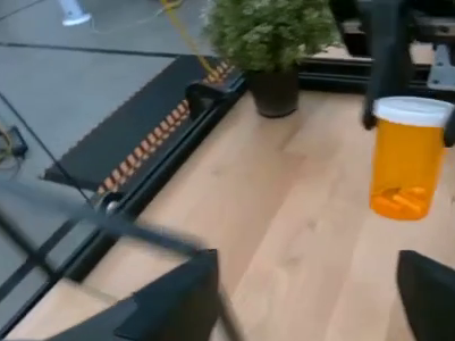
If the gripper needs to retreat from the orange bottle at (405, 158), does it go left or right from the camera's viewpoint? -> left
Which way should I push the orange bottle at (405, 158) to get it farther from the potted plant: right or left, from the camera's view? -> right
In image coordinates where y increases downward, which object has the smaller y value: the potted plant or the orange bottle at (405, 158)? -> the potted plant
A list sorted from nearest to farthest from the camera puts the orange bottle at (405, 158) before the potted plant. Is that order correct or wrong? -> correct
